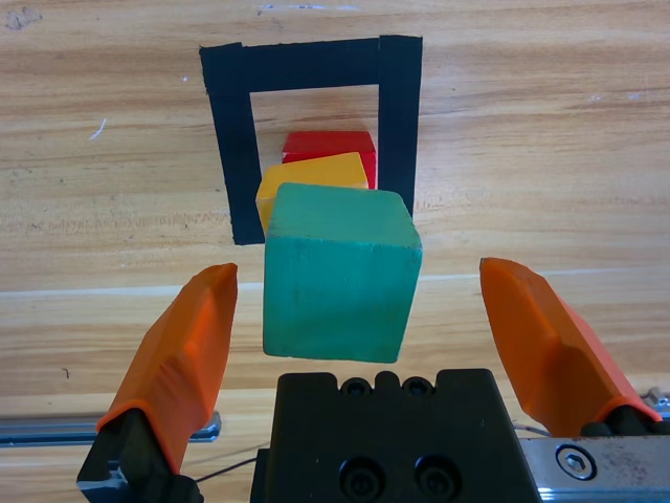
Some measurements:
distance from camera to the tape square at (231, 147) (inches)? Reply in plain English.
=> The range from the camera to the tape square at (231, 147) is 8.3 in.
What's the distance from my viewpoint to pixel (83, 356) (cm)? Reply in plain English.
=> Seen from the camera, pixel (83, 356) lies at a depth of 28.2 cm.
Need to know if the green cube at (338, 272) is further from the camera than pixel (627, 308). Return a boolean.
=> false
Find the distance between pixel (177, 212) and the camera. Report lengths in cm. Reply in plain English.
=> The distance from the camera to pixel (177, 212) is 22.9 cm.
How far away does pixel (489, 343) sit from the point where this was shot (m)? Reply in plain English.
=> The z-distance from the camera to pixel (489, 343) is 0.277 m.
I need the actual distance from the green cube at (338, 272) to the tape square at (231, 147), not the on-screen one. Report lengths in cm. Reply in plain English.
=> The tape square at (231, 147) lies at a distance from the green cube at (338, 272) of about 13.7 cm.
